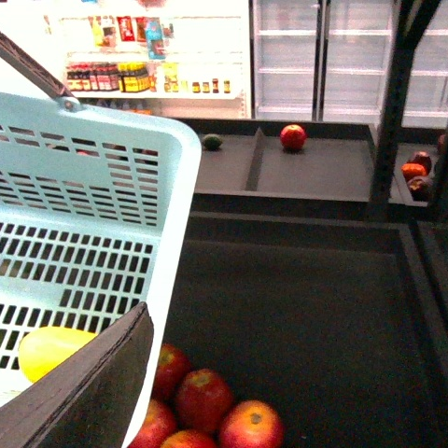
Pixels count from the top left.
distance gripper fingertips→the basket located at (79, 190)? Answer in cm.
Answer:
40.2 cm
